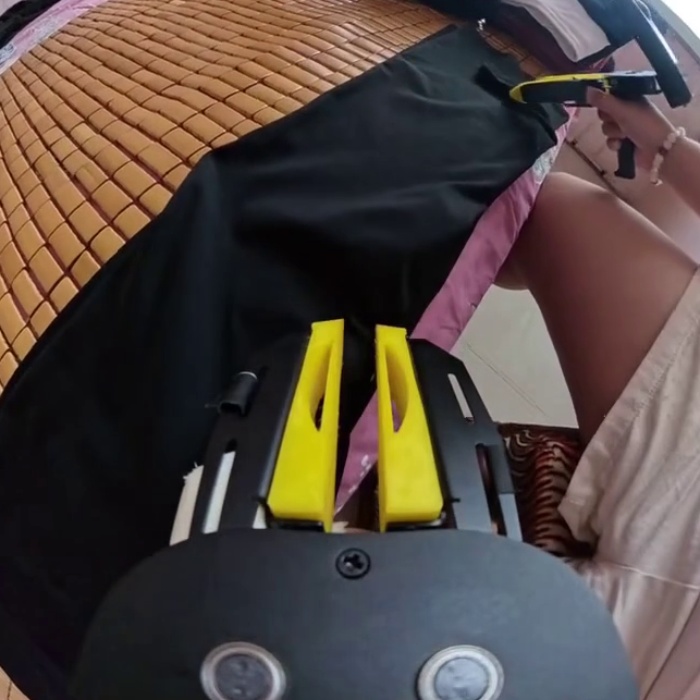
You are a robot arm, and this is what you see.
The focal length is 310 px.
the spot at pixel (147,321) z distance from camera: 18.9cm
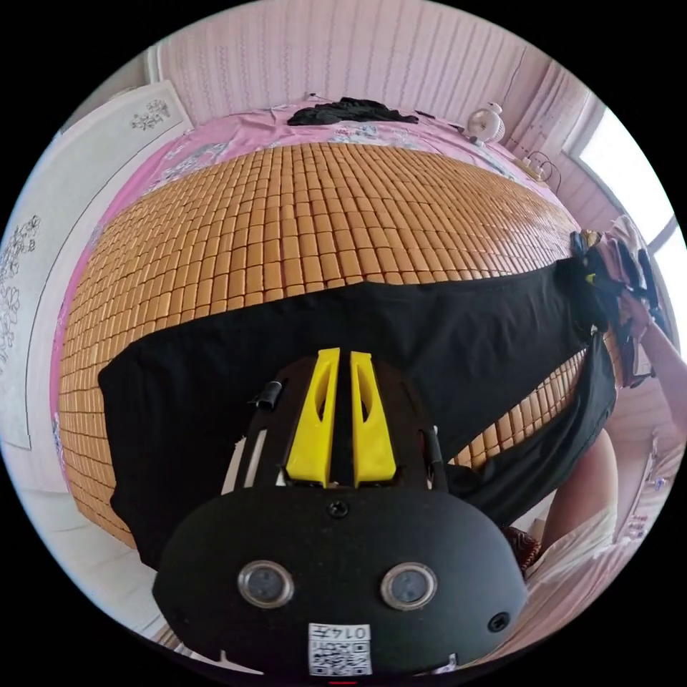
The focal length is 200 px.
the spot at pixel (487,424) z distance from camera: 23.2cm
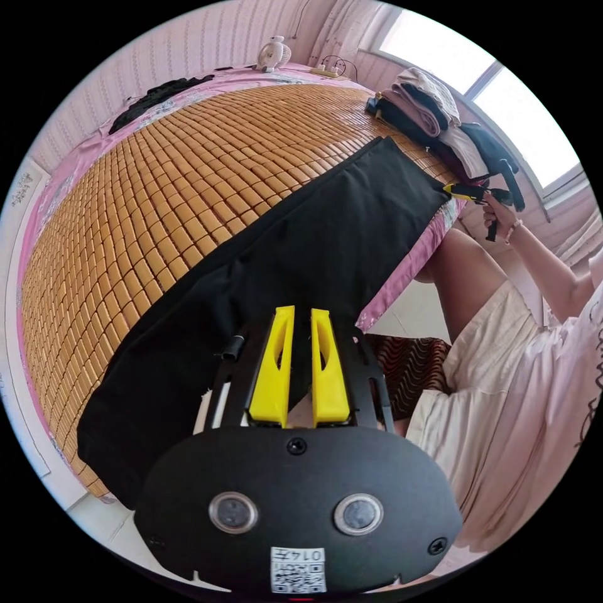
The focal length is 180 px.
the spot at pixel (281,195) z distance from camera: 29.9cm
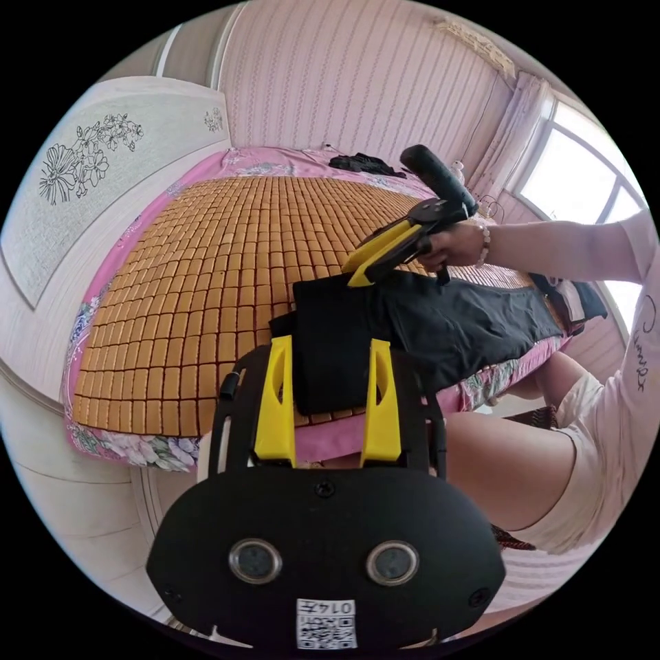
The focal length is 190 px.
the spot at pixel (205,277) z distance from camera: 32.1cm
